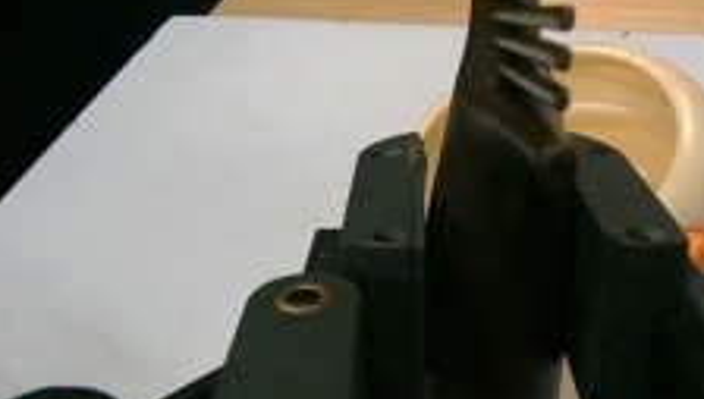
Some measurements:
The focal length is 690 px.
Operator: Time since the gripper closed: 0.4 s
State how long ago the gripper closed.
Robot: 0.4 s
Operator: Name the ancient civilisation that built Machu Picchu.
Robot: The Inca
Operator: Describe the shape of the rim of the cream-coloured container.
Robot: The rim is rounded and curved.
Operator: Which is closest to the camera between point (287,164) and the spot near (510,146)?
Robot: the spot near (510,146)
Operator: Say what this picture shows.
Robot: A black gripper holds a dark object with prongs over a white surface, with a cream-coloured bowl behind it.
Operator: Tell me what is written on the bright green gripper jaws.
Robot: The jaws are black, with no visible writing.
